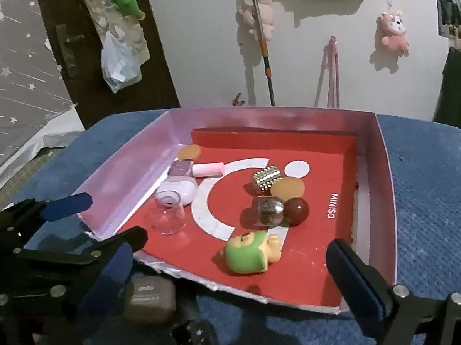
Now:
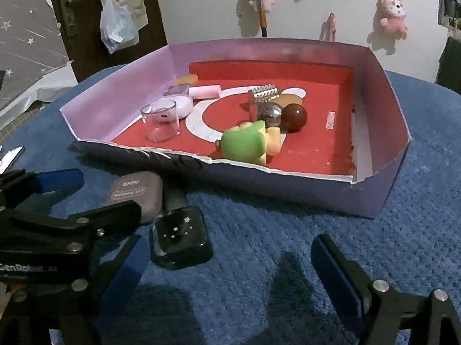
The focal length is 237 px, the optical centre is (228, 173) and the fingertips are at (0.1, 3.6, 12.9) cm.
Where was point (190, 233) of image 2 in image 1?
[202, 344]
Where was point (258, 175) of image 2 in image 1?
[257, 302]
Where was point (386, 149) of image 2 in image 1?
[382, 254]
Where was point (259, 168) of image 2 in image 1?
[257, 299]
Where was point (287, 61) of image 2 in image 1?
[289, 129]
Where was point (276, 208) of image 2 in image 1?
[275, 312]
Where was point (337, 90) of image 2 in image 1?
[341, 161]
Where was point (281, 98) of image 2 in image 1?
[283, 184]
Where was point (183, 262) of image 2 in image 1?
out of view
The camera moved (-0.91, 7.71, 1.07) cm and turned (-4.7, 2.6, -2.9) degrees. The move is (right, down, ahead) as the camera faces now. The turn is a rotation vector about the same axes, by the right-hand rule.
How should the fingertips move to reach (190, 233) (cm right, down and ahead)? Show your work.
Same point in image 1: (202, 344)
Lens distortion: too large to triangulate
Depth ≈ 13.8 cm
Right of the camera = (x - centre x) × depth / focal length = (190 - 228) × 13.8 / 237 = -2.2 cm
Down from the camera = (y - centre y) × depth / focal length = (233 - 173) × 13.8 / 237 = 3.5 cm
Offset = (right, down, depth) - fingertips = (-2.2, 3.5, 13.8) - (0.1, 3.6, 12.9) = (-2.3, -0.1, 0.9) cm
Between the fingers? maybe
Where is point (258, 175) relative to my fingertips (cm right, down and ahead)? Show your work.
Same point in image 1: (257, 302)
Lens distortion: too large to triangulate
Depth ≈ 14.8 cm
Right of the camera = (x - centre x) × depth / focal length = (258 - 228) × 14.8 / 237 = 1.9 cm
Down from the camera = (y - centre y) × depth / focal length = (175 - 173) × 14.8 / 237 = 0.1 cm
Offset = (right, down, depth) - fingertips = (1.9, 0.1, 14.8) - (0.1, 3.6, 12.9) = (1.8, -3.5, 1.9) cm
Between the fingers? no
